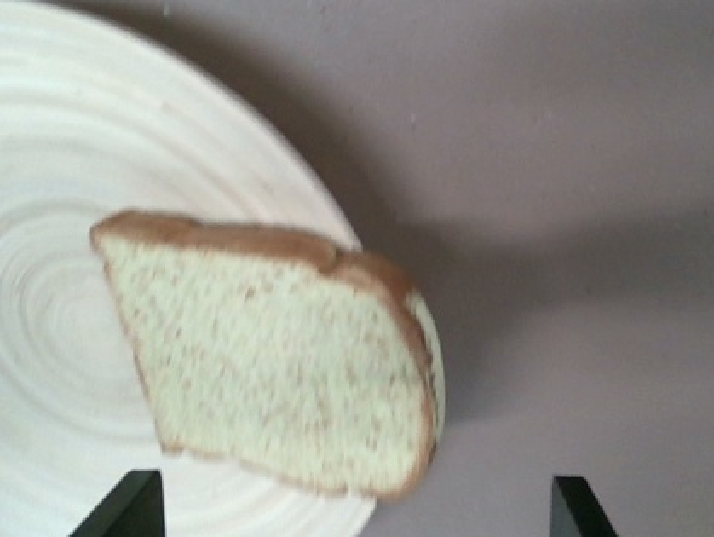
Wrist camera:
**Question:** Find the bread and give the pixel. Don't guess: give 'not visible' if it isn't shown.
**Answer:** (280, 357)

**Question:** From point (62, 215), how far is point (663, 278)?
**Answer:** 25.2 cm.

